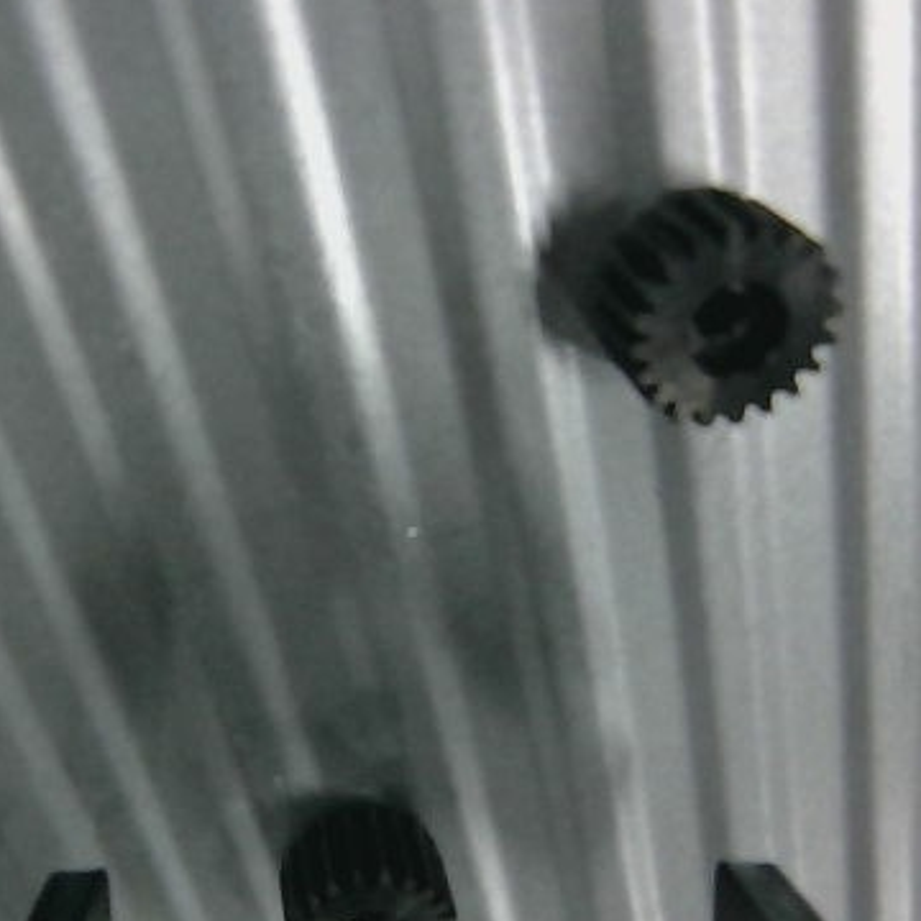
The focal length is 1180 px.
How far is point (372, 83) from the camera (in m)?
0.111
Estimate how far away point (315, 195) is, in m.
0.115
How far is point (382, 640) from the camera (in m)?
0.141
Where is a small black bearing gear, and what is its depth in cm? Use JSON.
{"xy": [369, 904], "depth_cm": 14.4}
